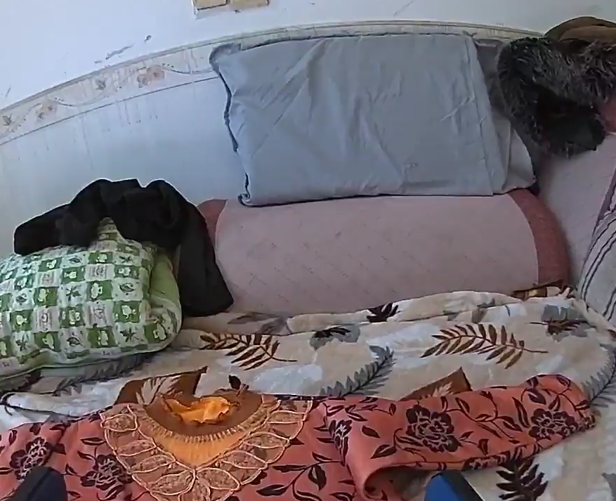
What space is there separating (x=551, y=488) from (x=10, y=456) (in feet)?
2.21

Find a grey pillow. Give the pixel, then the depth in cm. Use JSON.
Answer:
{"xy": [362, 120], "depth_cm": 86.5}

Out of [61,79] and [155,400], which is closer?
[155,400]

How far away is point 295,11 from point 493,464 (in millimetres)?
971

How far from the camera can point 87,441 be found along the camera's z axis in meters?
0.47

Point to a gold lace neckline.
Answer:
(192, 485)

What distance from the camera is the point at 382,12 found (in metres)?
0.92

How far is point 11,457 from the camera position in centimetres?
42.1

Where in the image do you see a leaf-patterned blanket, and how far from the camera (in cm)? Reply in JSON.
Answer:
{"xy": [586, 478], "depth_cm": 36.5}

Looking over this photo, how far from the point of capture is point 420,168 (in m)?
0.87

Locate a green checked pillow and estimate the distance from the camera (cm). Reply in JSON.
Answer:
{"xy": [53, 317], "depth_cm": 60.8}

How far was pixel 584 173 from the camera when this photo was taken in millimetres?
813

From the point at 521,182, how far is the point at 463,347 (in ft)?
1.58

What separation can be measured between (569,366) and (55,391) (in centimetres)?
83.8

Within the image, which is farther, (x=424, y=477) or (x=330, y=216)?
(x=330, y=216)

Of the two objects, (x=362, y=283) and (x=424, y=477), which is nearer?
(x=424, y=477)

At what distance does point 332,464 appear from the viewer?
0.45 meters

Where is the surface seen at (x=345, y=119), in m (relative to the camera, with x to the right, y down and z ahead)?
(0.083, -0.273, 0.865)

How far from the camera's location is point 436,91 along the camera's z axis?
2.837 ft

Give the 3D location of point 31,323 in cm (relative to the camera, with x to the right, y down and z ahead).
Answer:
(-45.2, 10.3, 59.6)

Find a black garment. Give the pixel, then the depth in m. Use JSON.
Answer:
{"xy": [137, 225], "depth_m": 0.783}

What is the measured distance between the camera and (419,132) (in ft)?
2.85
